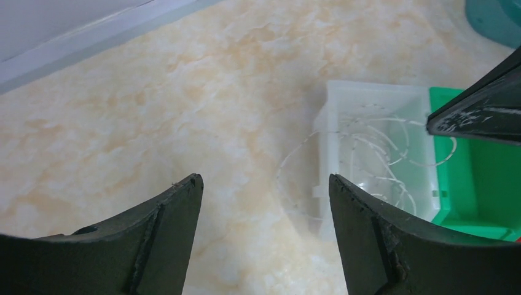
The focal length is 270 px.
What's the horizontal offset of the white bin at x=372, y=101 from the tool tip in this view?
Right 131 millimetres.
What is the distance that the fingertips are from the green plastic bin at x=478, y=175?
~367 millimetres.
How far ahead, along the approach direction, is the white bin at x=372, y=101 from the gripper fingers?
~171 millimetres.
